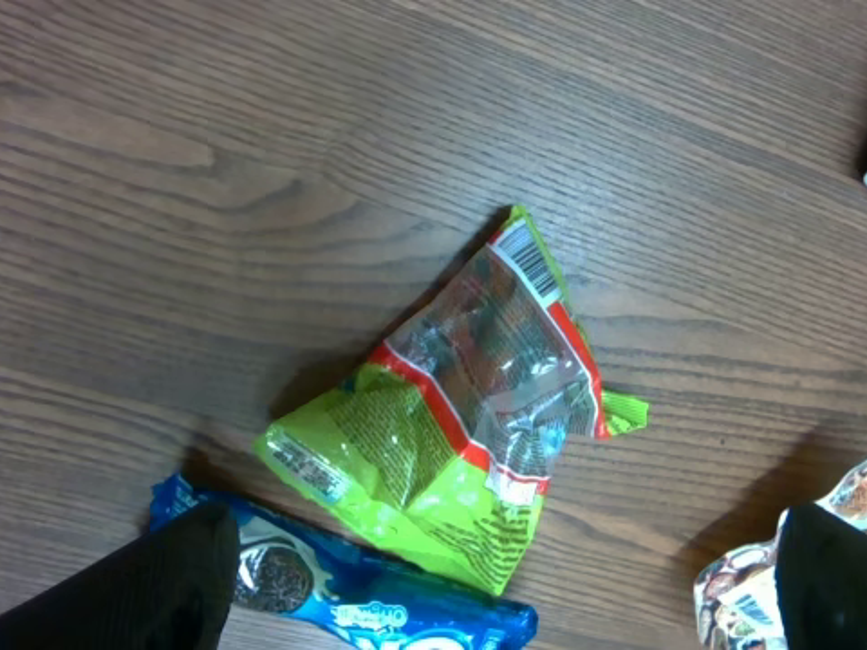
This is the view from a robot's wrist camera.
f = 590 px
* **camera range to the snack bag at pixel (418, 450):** 26.5 cm
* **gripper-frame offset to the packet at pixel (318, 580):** 8.1 cm to the left, 14.6 cm down, 11.5 cm forward
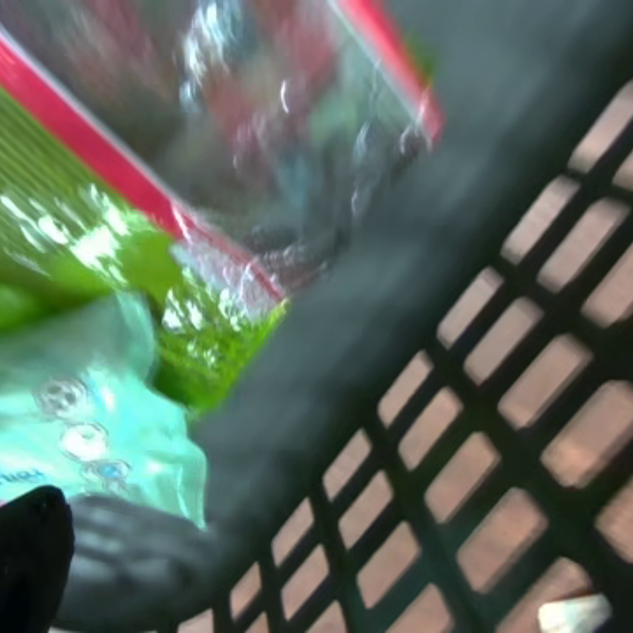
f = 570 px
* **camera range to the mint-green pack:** 17.8 cm
